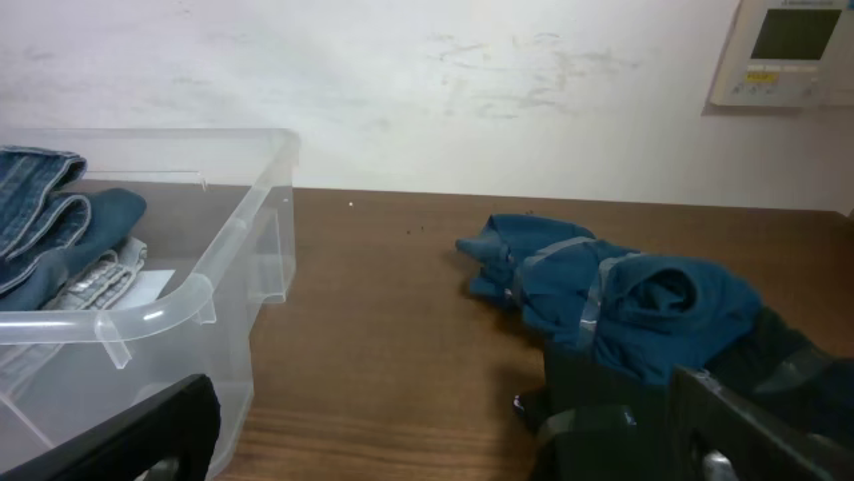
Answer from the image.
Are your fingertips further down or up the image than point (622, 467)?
Up.

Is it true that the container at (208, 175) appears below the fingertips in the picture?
No.

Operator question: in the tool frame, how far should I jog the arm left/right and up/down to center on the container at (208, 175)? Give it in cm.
Left 20.1 cm, down 4.2 cm.

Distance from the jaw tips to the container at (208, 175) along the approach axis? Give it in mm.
Approximately 315 mm.

